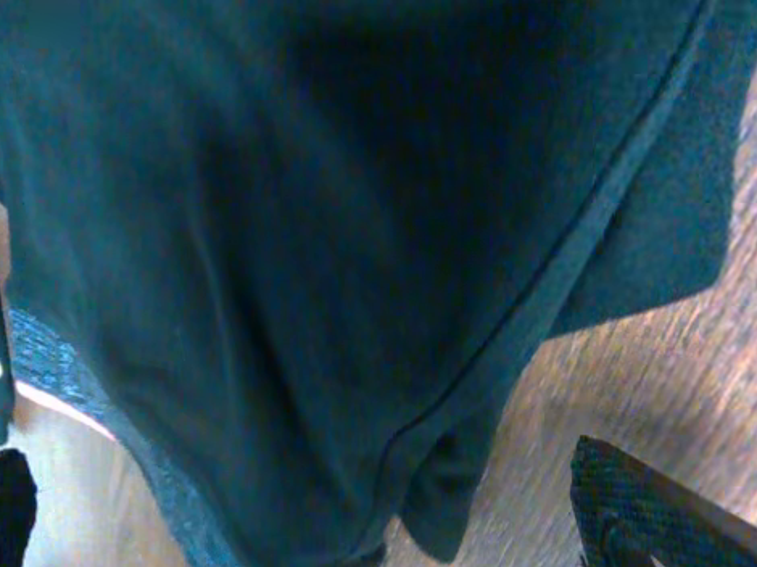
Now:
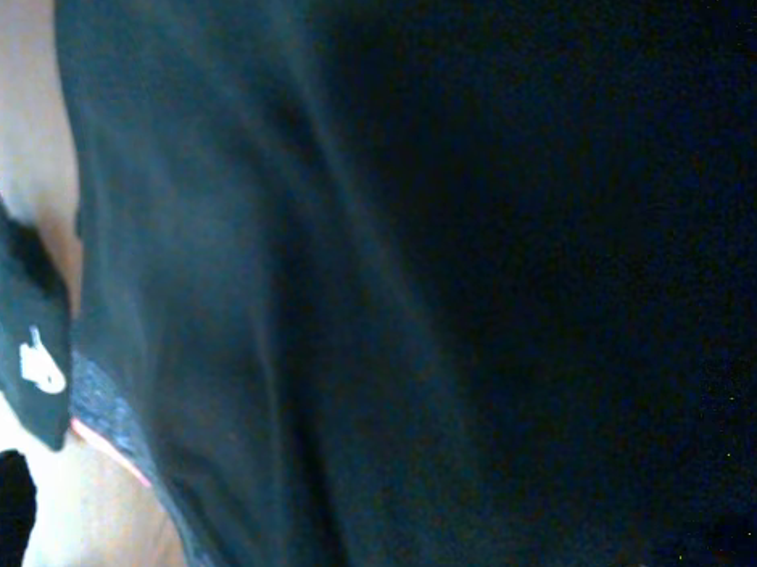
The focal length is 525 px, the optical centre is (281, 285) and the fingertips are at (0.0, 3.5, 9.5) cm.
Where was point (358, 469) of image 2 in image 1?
[297, 320]
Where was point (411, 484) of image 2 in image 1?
[349, 309]
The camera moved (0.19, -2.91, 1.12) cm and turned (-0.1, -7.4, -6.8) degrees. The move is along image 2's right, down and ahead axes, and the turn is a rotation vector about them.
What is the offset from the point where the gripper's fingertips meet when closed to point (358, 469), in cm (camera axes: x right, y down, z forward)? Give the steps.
In image 1: (297, 320)
Lens distortion: small
Corrected for the turn = (297, 320) rotated by (0.1, 7.4, 6.8) degrees = (361, 325)
Disparity in y = 325 - 469 = -144 px
Pixels from centre = 325 - 285 = 40 px
Depth = (focal length * move down - pixels from centre * move ahead) / disparity = (525 * (-2.91) - 40 * 1.12) / (-144) = (-1527.75 - 44.8) / (-144) = -1572.55 / (-144) = 10.9 cm
Right of the camera = (x - centre x) * depth / focal length = (358 - 281) * 10.9 / 525 = 1.6 cm
Down from the camera = (y - centre y) * depth / focal length = (469 - 285) * 10.9 / 525 = 3.8 cm
From the fingertips = (right, down, depth) - fingertips = (1.6, 3.8, 10.9) - (0.0, 3.5, 9.5) = (1.6, 0.3, 1.4) cm
Is that point where the fingertips would close? maybe
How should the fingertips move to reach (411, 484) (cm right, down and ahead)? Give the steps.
In image 1: (349, 309)
Lens distortion: small
Corrected for the turn = (349, 309) rotated by (0.1, 7.4, 6.8) degrees = (416, 321)
Disparity in y = 321 - 484 = -163 px
Pixels from centre = 321 - 285 = 36 px
Depth = (focal length * move down - pixels from centre * move ahead) / disparity = (525 * (-2.91) - 36 * 1.12) / (-163) = (-1527.75 - 40.32) / (-163) = -1568.07 / (-163) = 9.6 cm
Right of the camera = (x - centre x) * depth / focal length = (411 - 281) * 9.6 / 525 = 2.4 cm
Down from the camera = (y - centre y) * depth / focal length = (484 - 285) * 9.6 / 525 = 3.6 cm
From the fingertips = (right, down, depth) - fingertips = (2.4, 3.6, 9.6) - (0.0, 3.5, 9.5) = (2.4, 0.1, 0.1) cm
Is that point where the fingertips would close? maybe
